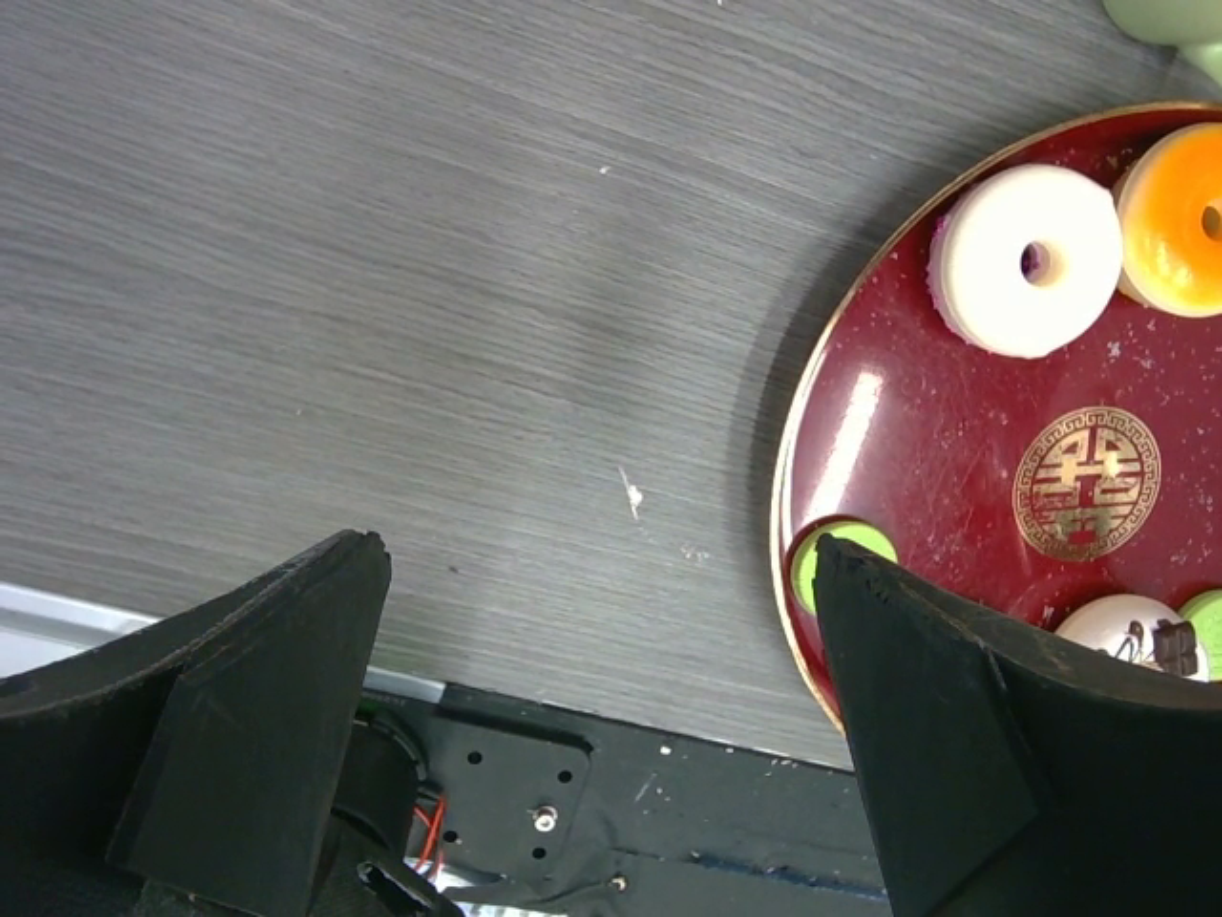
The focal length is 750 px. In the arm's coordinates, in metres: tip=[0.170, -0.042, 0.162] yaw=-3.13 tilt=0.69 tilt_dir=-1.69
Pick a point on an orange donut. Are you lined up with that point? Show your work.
Orange donut: at (1169, 199)
Spot straight below the gripper: (558, 432)
Error right in the image ~ 0.222 m
Error up in the image ~ 0.089 m
Image right, in the arm's axes = (cos(yaw), sin(yaw)) = (cos(-3.13), sin(-3.13)) = (-1.000, -0.012)
Image up, in the arm's axes = (-sin(yaw), cos(yaw)) = (0.012, -1.000)
Move = error right * image right + error up * image up = 0.222 * (-1.000, -0.012) + 0.089 * (0.012, -1.000) = (-0.221, -0.092) m
Goal = tip + move = (0.170, -0.042) + (-0.221, -0.092) = (-0.051, -0.134) m
Distance to move = sqrt((-0.221)**2 + (-0.092)**2) = 0.239 m
Lined up (within 0.02 m)? 0.239 >= 0.02, so no
